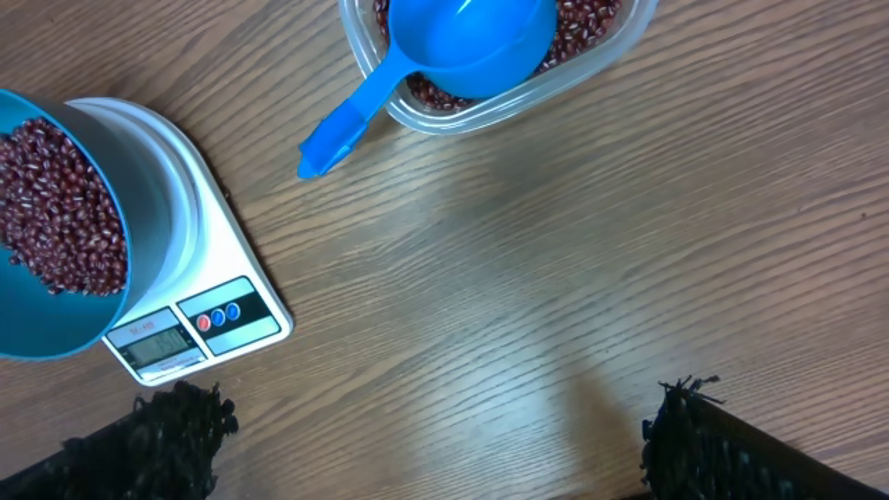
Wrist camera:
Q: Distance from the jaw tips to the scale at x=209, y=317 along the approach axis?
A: Still 0.228 metres.
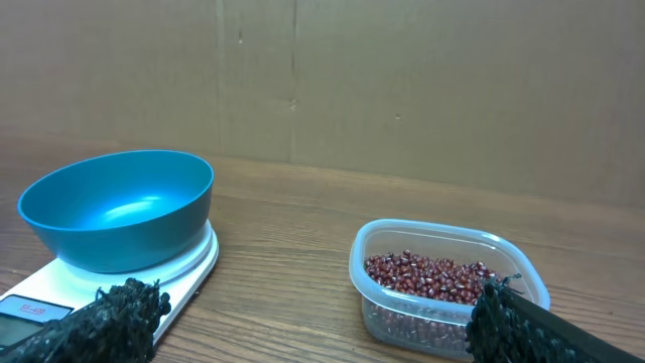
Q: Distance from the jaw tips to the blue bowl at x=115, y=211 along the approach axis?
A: Still 0.253 metres.
